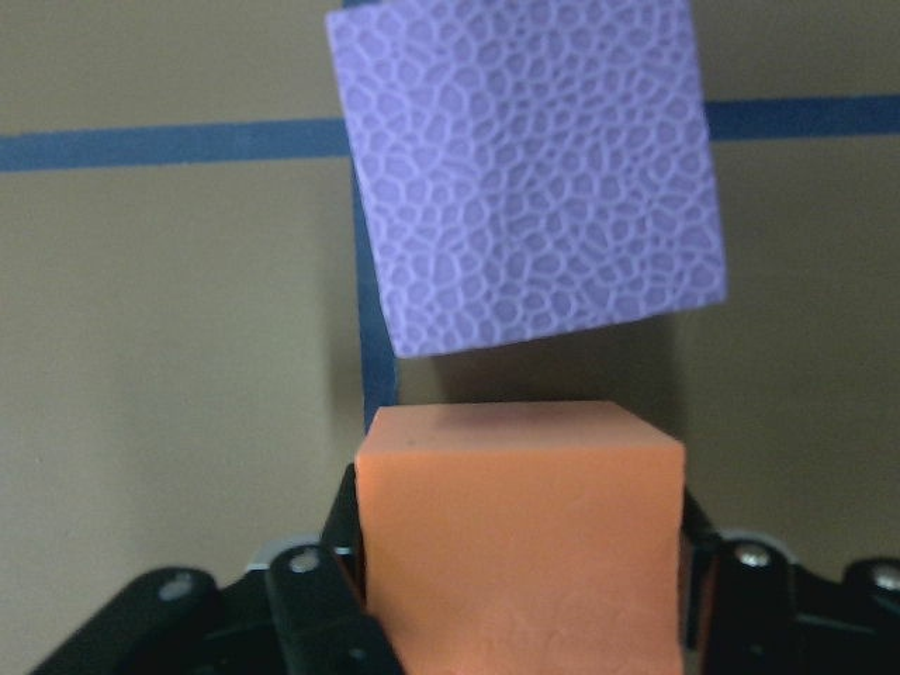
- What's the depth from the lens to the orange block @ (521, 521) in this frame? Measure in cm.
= 12.6
